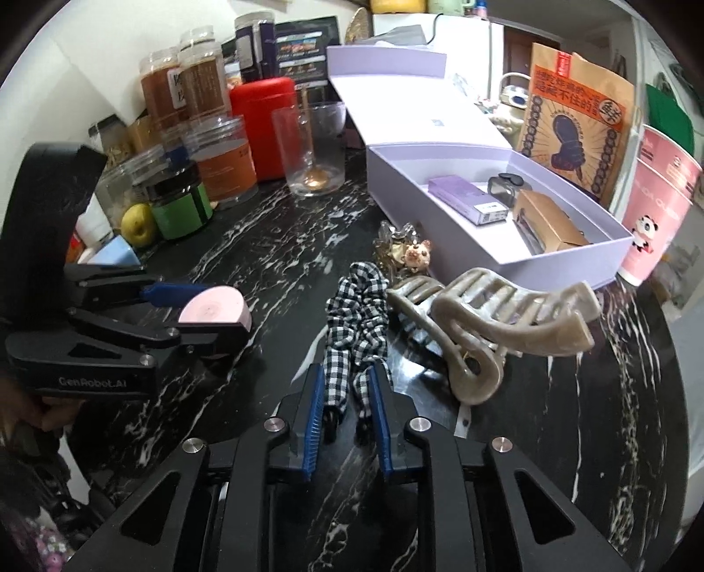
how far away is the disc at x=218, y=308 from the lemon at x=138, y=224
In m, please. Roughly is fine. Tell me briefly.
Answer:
About 0.21 m apart.
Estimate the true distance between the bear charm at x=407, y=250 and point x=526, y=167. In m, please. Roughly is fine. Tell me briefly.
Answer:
Looks like 0.27 m.
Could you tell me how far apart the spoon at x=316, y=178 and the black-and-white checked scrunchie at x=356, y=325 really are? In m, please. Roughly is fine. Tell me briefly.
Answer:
Somewhere around 0.21 m.
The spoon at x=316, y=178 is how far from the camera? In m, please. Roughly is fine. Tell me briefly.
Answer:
I'd estimate 0.29 m.
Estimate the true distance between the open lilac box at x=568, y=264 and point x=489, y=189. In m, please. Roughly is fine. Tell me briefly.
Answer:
Looks like 0.19 m.
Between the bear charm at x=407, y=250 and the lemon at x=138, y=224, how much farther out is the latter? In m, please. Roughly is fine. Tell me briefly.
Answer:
Estimated 0.07 m.
